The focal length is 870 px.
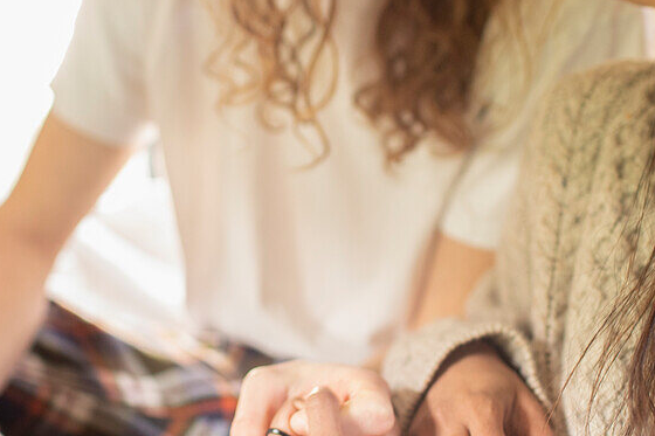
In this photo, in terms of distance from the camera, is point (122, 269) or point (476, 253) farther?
point (122, 269)

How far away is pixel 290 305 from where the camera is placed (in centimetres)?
89

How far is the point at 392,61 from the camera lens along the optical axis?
0.81 meters

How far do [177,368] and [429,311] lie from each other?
0.86 feet

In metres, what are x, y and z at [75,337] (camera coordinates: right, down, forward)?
(-0.25, 0.12, 0.85)

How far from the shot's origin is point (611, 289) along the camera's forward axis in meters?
0.54

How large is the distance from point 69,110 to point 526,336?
464 millimetres

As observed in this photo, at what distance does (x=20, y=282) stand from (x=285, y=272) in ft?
0.87

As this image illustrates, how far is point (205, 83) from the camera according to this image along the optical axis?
2.81ft

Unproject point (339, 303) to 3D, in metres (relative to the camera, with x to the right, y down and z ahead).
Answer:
(0.01, 0.09, 0.89)

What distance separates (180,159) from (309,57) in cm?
17

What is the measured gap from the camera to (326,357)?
2.88 feet

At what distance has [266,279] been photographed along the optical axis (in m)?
0.89

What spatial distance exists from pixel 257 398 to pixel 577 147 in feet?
1.00

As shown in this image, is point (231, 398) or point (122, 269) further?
point (122, 269)

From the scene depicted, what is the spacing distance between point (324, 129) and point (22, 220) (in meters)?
0.30

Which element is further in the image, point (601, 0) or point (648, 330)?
point (601, 0)

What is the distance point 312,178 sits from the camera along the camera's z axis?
863 millimetres

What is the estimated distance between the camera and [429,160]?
848 mm

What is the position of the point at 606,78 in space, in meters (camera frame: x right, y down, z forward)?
(0.21, -0.11, 0.68)

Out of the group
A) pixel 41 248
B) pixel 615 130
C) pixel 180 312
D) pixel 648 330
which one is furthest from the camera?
pixel 180 312

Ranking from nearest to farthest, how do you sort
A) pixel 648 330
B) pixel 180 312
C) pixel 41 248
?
1. pixel 648 330
2. pixel 41 248
3. pixel 180 312

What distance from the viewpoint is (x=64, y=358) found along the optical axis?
837 mm
